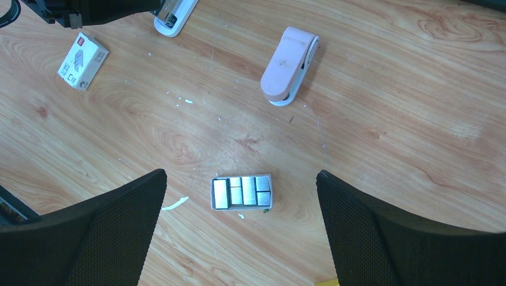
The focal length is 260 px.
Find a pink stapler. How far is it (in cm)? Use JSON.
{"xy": [285, 72], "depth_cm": 19.8}
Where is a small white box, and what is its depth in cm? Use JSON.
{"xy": [86, 55], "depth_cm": 27.3}
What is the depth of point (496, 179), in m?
0.20
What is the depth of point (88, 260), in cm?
7.9
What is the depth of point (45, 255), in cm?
6.3
